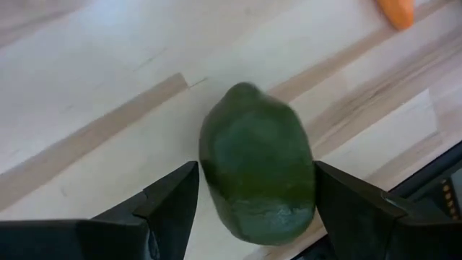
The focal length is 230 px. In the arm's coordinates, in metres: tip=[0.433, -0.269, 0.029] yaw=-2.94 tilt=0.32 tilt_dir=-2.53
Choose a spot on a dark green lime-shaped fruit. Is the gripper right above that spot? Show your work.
Dark green lime-shaped fruit: at (255, 154)
Going straight down, the gripper lands at: (254, 173)
Gap right in the image ≈ -0.004 m
Gap up in the image ≈ 0.014 m
Image right, in the arm's axes = (cos(yaw), sin(yaw)) = (cos(-2.94), sin(-2.94)) = (-0.980, -0.200)
Image up, in the arm's axes = (-sin(yaw), cos(yaw)) = (0.200, -0.980)
Move = gap right × image right + gap up × image up = -0.004 × (-0.980, -0.200) + 0.014 × (0.200, -0.980) = (0.007, -0.013) m
New position = tip + move = (0.433, -0.269) + (0.007, -0.013) = (0.440, -0.282) m
Length of the move = √(0.007² + (-0.013)²) = 0.015 m
Lined up (within 0.02 m)? 0.015 < 0.02, so yes
